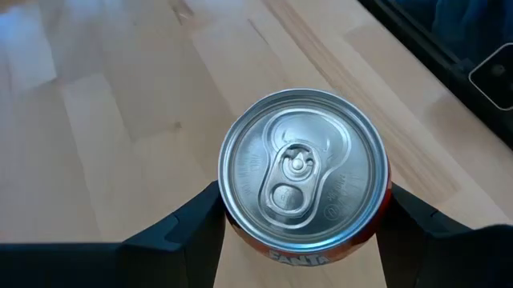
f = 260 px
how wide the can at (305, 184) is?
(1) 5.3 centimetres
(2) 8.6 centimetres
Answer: 1
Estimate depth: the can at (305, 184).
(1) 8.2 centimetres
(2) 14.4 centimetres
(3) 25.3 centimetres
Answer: 1
